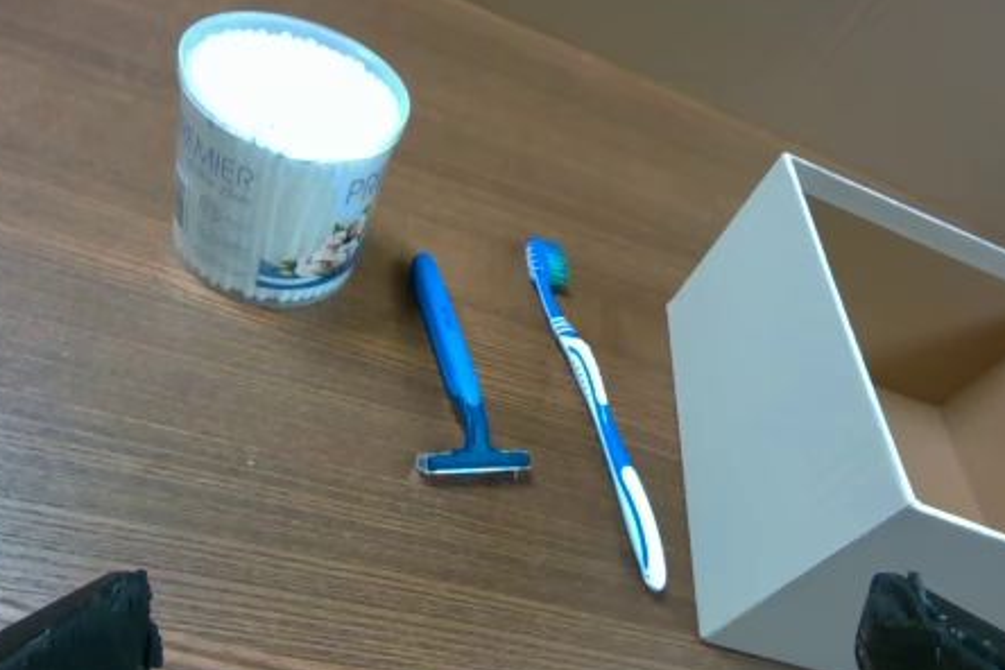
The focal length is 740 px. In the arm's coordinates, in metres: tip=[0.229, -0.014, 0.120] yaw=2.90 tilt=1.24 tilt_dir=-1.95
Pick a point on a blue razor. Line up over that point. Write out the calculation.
Blue razor: pixel (467, 462)
Spot straight below the gripper: below the image
Offset right in the image ≈ 0.034 m
Offset up in the image ≈ 0.112 m
Image right, in the arm's axes = (cos(yaw), sin(yaw)) = (cos(2.90), sin(2.90)) = (-0.971, 0.239)
Image up, in the arm's axes = (-sin(yaw), cos(yaw)) = (-0.239, -0.971)
Move = offset right × image right + offset up × image up = 0.034 × (-0.971, 0.239) + 0.112 × (-0.239, -0.971) = (-0.060, -0.101) m
New position = tip + move = (0.229, -0.014) + (-0.060, -0.101) = (0.169, -0.115) m
Distance to move = √((-0.060)² + (-0.101)²) = 0.117 m
Lined up already (within 0.02 m)? 0.117 ≥ 0.02, so no
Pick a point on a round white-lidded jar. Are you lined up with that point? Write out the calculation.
Round white-lidded jar: pixel (295, 100)
Spot straight below the gripper: below the image
Offset right in the image ≈ -0.057 m
Offset up in the image ≈ 0.195 m
Image right, in the arm's axes = (cos(yaw), sin(yaw)) = (cos(2.90), sin(2.90)) = (-0.971, 0.239)
Image up, in the arm's axes = (-sin(yaw), cos(yaw)) = (-0.239, -0.971)
Move = offset right × image right + offset up × image up = -0.057 × (-0.971, 0.239) + 0.195 × (-0.239, -0.971) = (0.009, -0.203) m
New position = tip + move = (0.229, -0.014) + (0.009, -0.203) = (0.238, -0.217) m
Distance to move = √(0.009² + (-0.203)²) = 0.203 m
Lined up (within 0.02 m)? 0.203 ≥ 0.02, so no
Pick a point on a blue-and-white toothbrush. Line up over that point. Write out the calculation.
Blue-and-white toothbrush: pixel (546, 261)
Spot straight below the gripper: below the image
Offset right in the image ≈ 0.068 m
Offset up in the image ≈ 0.240 m
Image right, in the arm's axes = (cos(yaw), sin(yaw)) = (cos(2.90), sin(2.90)) = (-0.971, 0.239)
Image up, in the arm's axes = (-sin(yaw), cos(yaw)) = (-0.239, -0.971)
Move = offset right × image right + offset up × image up = 0.068 × (-0.971, 0.239) + 0.240 × (-0.239, -0.971) = (-0.123, -0.217) m
New position = tip + move = (0.229, -0.014) + (-0.123, -0.217) = (0.106, -0.231) m
Distance to move = √((-0.123)² + (-0.217)²) = 0.249 m
Lined up already (within 0.02 m)? 0.249 ≥ 0.02, so no
